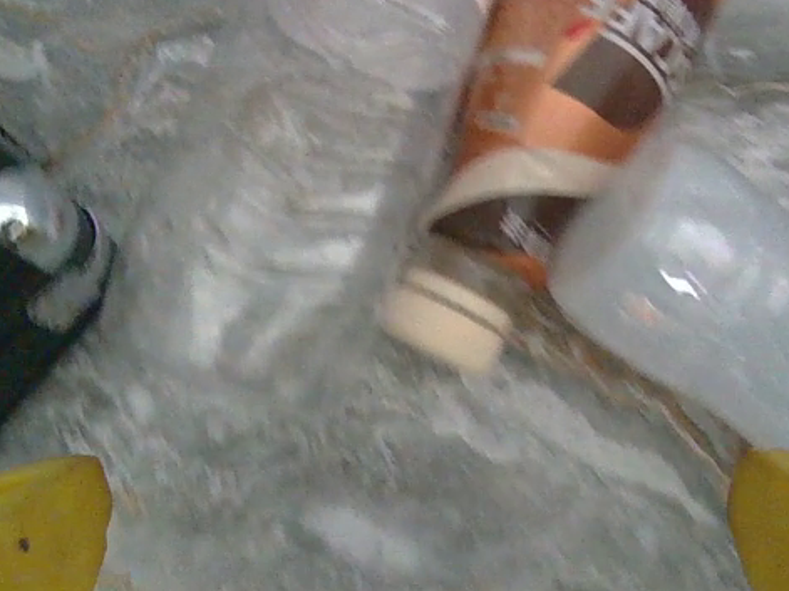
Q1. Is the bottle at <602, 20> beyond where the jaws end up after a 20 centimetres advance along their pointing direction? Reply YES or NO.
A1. NO

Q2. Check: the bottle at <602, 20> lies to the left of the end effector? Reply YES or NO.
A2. NO

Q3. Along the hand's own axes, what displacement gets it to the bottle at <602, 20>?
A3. right: 4.6 centimetres, up: 5.1 centimetres, forward: 10.4 centimetres

